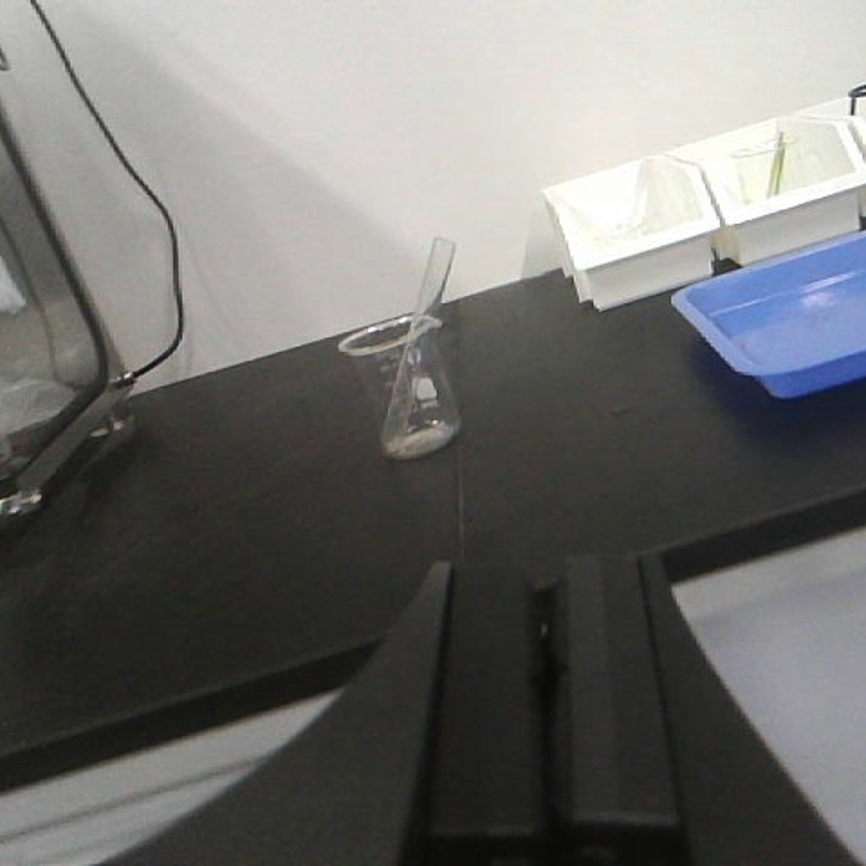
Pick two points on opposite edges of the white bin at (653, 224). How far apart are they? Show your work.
True span ~ 15.8 cm
Edge pixels: (562, 252), (711, 207)
Apparent span = sqrt((711 - 562)**2 + (252 - 207)**2) = 156 px
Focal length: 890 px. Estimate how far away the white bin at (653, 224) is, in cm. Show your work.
Depth = focal length * true span / apparent span = 890 * 15.8 / 156 = 90.1 cm
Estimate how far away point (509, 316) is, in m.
1.028
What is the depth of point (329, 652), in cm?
49.2
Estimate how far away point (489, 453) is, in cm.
67.8
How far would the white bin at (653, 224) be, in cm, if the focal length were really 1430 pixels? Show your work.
Depth = focal length * true span / apparent span = 1430 * 15.8 / 156 = 144.8 cm
